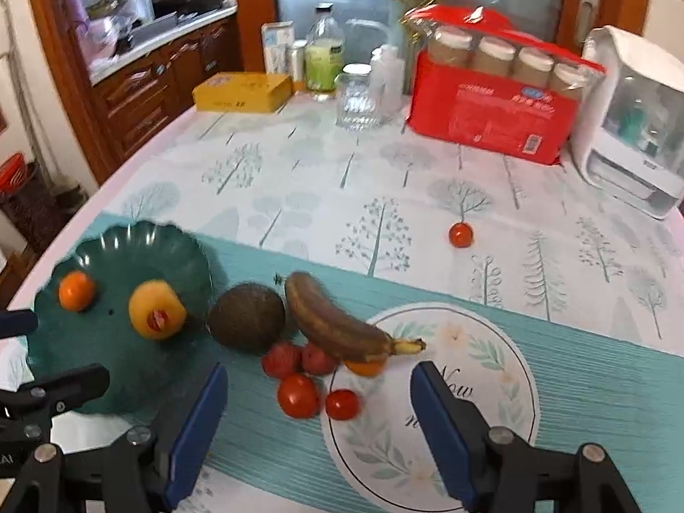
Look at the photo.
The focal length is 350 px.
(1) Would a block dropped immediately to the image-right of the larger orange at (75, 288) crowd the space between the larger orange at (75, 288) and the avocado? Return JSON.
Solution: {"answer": "yes"}
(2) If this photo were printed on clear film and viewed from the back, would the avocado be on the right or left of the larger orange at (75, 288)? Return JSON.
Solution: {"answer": "left"}
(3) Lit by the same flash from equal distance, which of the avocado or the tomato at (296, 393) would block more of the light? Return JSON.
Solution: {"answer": "the avocado"}
